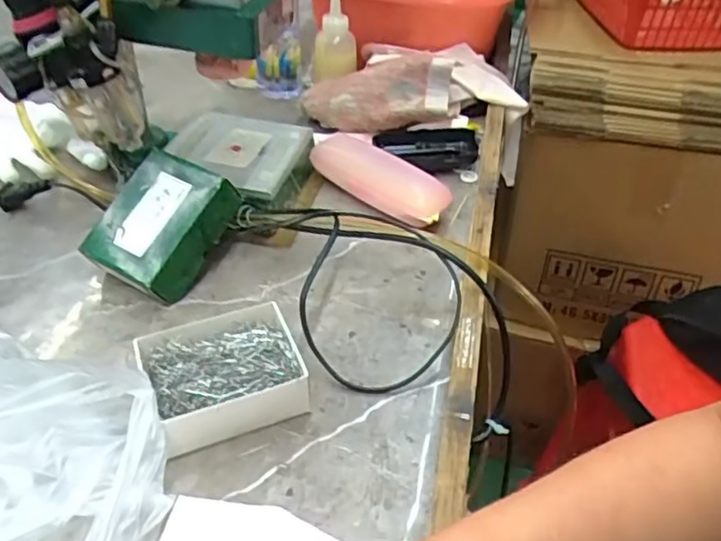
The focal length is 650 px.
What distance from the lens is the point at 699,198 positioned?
29.31 inches

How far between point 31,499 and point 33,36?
351 mm

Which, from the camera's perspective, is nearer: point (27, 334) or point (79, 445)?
point (79, 445)

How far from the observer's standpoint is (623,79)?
703 millimetres

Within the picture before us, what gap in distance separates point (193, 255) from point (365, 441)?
0.682ft

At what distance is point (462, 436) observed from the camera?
40.9cm

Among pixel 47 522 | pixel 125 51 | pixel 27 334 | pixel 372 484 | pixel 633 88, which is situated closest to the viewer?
pixel 47 522

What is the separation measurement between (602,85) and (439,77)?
0.185m

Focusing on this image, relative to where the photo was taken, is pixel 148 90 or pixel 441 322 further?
pixel 148 90

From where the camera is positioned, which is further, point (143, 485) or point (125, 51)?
point (125, 51)

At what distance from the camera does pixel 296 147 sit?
0.631 meters

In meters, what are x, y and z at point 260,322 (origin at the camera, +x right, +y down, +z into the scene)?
(-0.073, 0.038, 0.481)

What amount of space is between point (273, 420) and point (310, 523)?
0.079 m

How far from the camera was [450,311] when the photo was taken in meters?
0.527

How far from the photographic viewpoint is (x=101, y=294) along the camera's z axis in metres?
0.539

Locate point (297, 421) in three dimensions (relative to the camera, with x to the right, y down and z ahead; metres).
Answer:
(-0.043, 0.104, 0.448)

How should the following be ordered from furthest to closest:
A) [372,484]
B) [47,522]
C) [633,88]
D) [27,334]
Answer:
[633,88]
[27,334]
[372,484]
[47,522]

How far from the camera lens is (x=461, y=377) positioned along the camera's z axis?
0.446m

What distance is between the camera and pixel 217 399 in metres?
0.416

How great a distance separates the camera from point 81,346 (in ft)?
1.624

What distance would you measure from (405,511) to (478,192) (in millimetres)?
319

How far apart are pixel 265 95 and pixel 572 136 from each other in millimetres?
368

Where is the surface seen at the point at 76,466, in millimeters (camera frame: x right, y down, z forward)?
(-165, 114, 386)
